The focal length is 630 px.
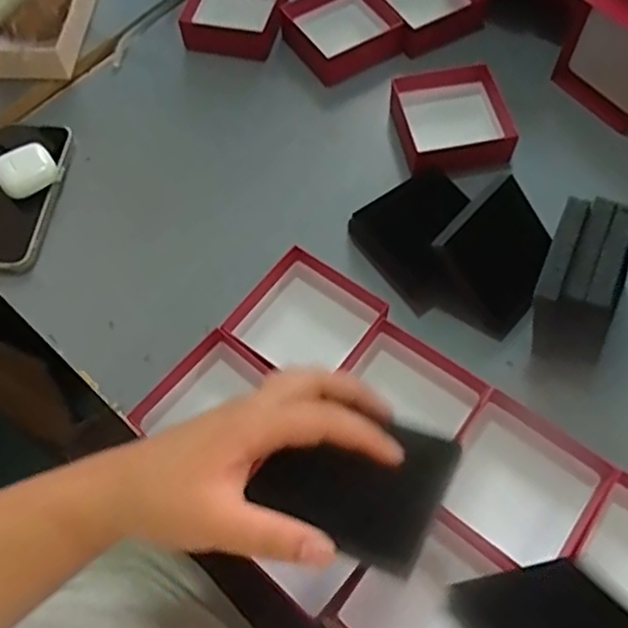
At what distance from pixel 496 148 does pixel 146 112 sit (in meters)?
0.33

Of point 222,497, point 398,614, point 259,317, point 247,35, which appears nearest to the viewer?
point 222,497

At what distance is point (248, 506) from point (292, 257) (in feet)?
0.77

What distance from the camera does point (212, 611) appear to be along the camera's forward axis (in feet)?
1.59

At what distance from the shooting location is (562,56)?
57.3 cm

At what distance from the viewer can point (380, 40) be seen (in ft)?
1.92

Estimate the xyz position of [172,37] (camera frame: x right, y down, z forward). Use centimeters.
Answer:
(-14.8, -29.0, 64.0)

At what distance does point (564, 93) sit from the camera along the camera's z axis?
58.4 centimetres

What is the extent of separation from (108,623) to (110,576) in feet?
0.12

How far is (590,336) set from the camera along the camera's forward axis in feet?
1.55

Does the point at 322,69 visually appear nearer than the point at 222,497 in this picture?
No

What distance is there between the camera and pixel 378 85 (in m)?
0.60

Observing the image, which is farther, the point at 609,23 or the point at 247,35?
the point at 247,35

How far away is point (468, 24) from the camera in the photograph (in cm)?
60.2

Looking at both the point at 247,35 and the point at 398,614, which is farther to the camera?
the point at 247,35

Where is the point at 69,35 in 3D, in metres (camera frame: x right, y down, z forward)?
(-0.238, -0.271, 0.594)

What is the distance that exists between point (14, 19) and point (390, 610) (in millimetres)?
603

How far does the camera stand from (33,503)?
1.039ft

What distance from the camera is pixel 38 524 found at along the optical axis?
0.997 ft

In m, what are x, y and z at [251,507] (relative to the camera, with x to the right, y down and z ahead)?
(-0.028, 0.087, 0.287)

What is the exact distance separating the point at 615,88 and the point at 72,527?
0.53 meters

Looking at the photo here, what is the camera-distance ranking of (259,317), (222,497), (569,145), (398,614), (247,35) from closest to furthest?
(222,497)
(398,614)
(259,317)
(569,145)
(247,35)

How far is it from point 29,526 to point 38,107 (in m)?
0.45
